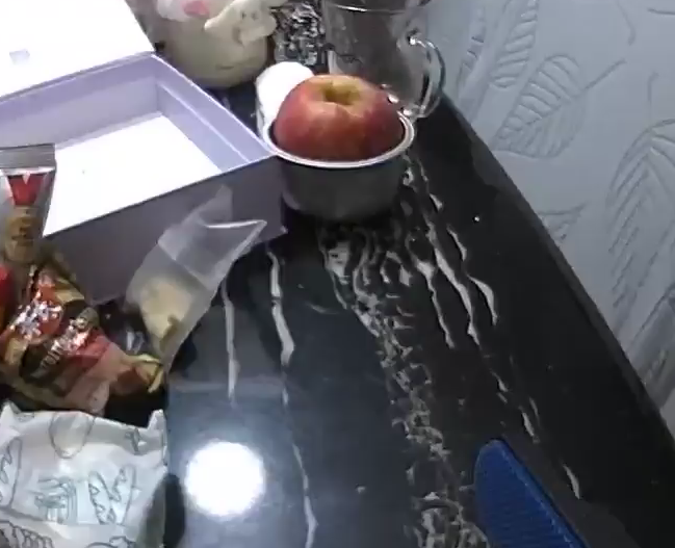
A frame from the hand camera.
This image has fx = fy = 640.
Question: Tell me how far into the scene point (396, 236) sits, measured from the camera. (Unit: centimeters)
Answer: about 41.0 centimetres

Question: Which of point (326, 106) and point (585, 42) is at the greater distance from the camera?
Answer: point (585, 42)

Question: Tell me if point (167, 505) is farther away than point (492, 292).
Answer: no

